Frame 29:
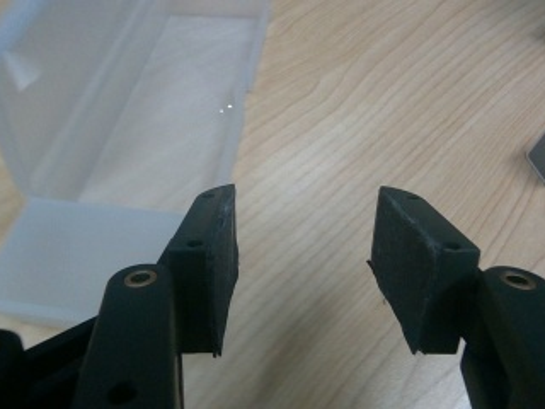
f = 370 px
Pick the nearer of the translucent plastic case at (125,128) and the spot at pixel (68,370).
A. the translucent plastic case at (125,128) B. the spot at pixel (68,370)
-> B
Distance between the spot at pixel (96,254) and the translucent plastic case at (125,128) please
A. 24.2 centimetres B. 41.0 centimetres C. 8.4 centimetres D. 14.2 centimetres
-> C
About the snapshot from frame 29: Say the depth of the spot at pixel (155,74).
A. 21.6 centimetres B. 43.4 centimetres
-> A
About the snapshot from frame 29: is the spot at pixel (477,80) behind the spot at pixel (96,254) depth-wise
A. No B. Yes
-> B
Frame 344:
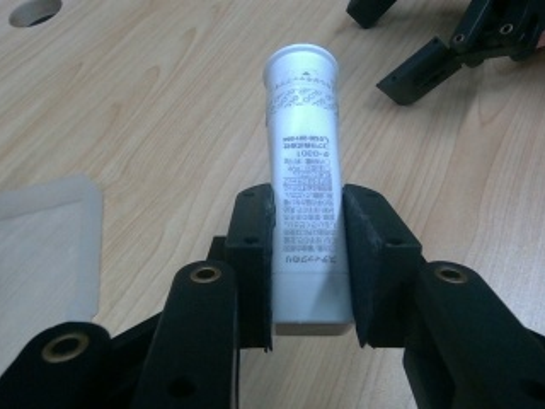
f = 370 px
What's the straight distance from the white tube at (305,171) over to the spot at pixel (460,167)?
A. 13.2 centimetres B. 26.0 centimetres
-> A
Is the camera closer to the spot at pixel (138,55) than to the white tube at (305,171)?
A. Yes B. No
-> B
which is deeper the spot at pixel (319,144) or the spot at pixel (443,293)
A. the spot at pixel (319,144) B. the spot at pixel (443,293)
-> A
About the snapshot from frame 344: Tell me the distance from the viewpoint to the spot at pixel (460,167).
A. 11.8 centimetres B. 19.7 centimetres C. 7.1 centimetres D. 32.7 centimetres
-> B
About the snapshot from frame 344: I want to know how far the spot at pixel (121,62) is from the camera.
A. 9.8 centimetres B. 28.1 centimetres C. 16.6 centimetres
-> B
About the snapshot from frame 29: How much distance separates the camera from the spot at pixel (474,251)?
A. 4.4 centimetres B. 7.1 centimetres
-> B
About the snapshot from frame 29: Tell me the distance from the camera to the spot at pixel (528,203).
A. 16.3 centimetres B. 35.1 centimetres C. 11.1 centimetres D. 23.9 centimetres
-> A
